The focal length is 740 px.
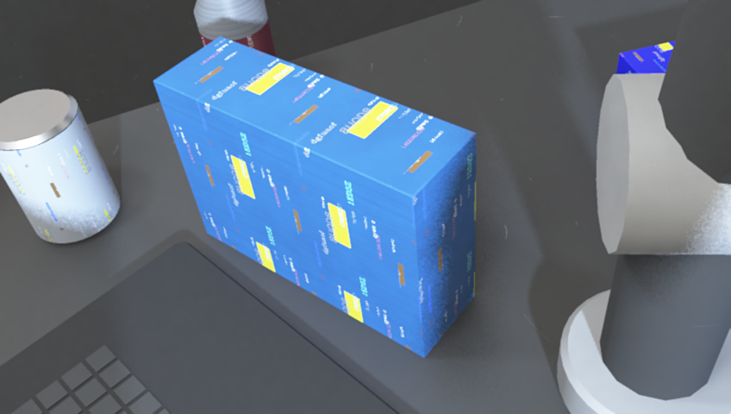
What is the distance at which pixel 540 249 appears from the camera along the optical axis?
0.564 m

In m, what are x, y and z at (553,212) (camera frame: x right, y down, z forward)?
(0.151, 0.004, 0.591)

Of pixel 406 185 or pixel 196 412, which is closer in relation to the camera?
pixel 406 185

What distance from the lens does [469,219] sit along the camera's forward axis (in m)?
0.474

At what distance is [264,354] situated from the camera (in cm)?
50.5

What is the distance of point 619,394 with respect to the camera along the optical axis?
0.433 m

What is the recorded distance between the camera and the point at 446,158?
418 mm

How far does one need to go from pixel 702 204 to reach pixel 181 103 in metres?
0.334

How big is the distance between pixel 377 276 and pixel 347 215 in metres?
0.050

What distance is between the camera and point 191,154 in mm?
538

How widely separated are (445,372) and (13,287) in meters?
0.350

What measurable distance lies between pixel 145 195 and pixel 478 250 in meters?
0.298

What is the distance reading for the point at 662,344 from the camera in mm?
394

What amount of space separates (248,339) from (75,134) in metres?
0.211

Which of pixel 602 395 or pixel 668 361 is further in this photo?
pixel 602 395

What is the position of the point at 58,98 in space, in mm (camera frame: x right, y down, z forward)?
(-240, -85, 577)

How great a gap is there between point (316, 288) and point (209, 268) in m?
0.088

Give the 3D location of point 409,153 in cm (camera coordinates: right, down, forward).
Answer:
(2.5, -3.0, 42.4)

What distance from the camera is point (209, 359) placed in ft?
1.663

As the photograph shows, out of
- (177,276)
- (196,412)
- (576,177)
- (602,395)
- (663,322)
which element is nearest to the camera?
(663,322)

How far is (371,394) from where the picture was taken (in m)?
0.475

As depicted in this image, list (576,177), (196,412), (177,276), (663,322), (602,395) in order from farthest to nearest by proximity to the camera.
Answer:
(576,177) → (177,276) → (196,412) → (602,395) → (663,322)
